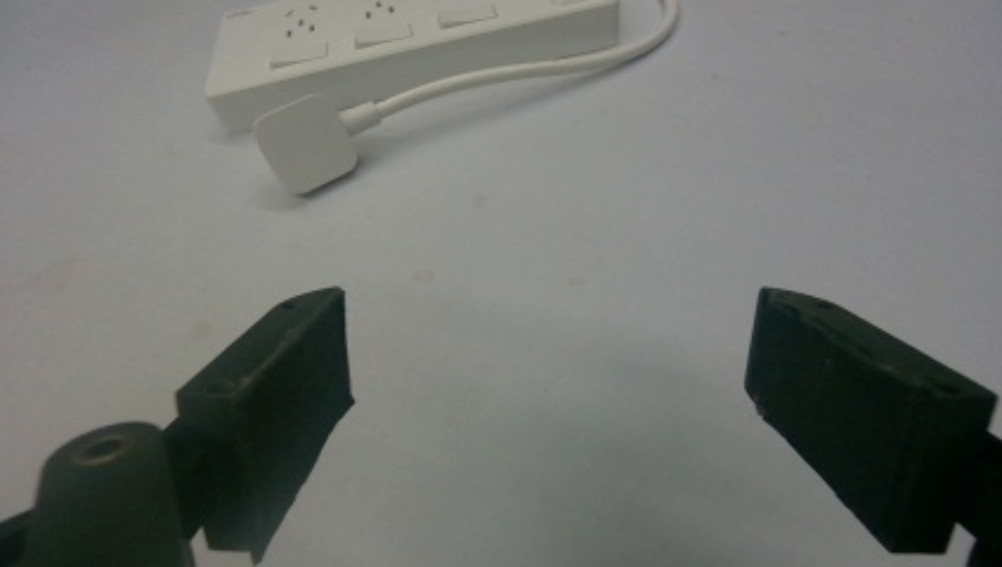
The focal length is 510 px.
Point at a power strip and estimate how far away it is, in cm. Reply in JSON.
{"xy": [346, 50], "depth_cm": 25.8}
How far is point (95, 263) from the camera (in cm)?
22.6
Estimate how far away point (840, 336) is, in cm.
7.6
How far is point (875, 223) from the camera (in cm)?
18.9
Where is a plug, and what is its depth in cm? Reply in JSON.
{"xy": [303, 133], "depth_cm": 21.9}
